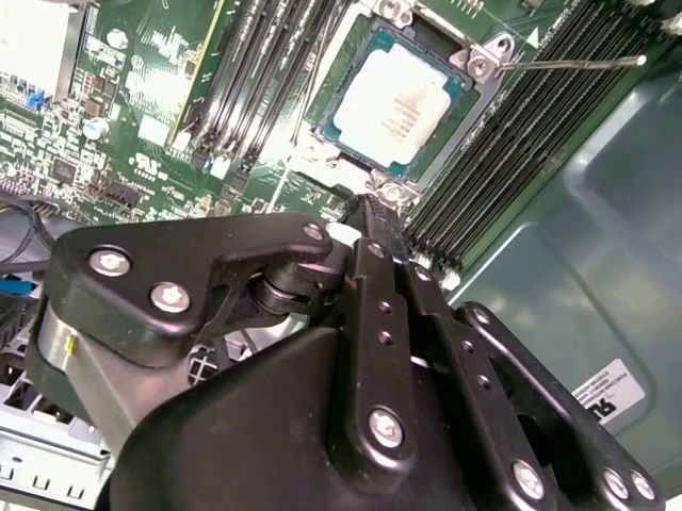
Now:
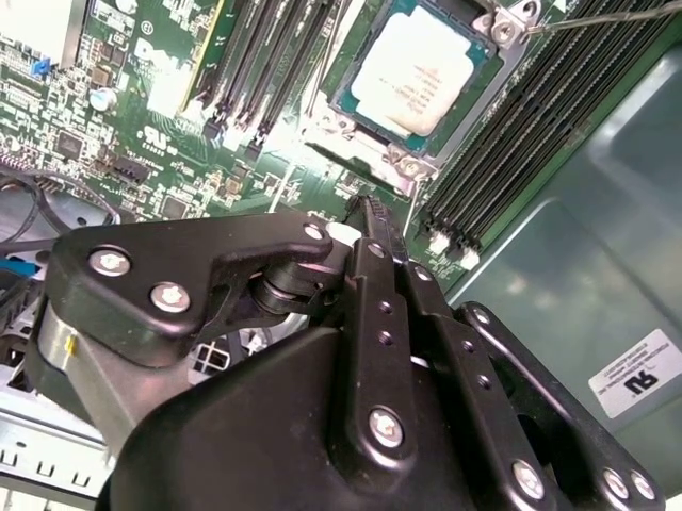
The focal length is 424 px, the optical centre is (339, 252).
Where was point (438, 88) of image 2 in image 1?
[417, 120]
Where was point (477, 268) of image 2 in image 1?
[459, 289]
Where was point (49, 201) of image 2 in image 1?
[45, 223]
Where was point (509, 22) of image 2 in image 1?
[484, 59]
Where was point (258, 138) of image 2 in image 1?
[245, 167]
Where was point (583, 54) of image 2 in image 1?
[556, 87]
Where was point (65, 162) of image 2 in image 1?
[60, 186]
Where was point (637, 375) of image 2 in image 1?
[598, 402]
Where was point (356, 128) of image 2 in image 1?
[339, 156]
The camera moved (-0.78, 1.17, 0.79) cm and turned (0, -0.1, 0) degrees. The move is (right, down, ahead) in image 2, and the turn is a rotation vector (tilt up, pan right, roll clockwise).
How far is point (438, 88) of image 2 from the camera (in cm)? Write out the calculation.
Match in image 1: (417, 120)
Lens distortion: small
Without the rotation = (417, 120) rotated by (0, 0.1, 0) degrees = (418, 120)
Parallax in y = 120 − 88 = 32 px
Pixels from centre = 120 − 252 = -132 px
Depth = (focal length × move down − pixels from centre × move ahead) / parallax = (424 × 1.17 − (-132) × 0.79) / 32 = (496.08 − (-104.28)) / 32 = 600.36 / 32 = 18.8 cm
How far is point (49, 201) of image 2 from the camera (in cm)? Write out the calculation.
Match in image 1: (45, 223)
Lens distortion: small
Without the rotation = (45, 223) rotated by (0, 0.1, 0) degrees = (46, 223)
Parallax in y = 223 − 201 = 22 px
Pixels from centre = 223 − 252 = -29 px
Depth = (focal length × move down − pixels from centre × move ahead) / parallax = (424 × 1.17 − (-29) × 0.79) / 22 = (496.08 − (-22.91)) / 22 = 518.99 / 22 = 23.6 cm
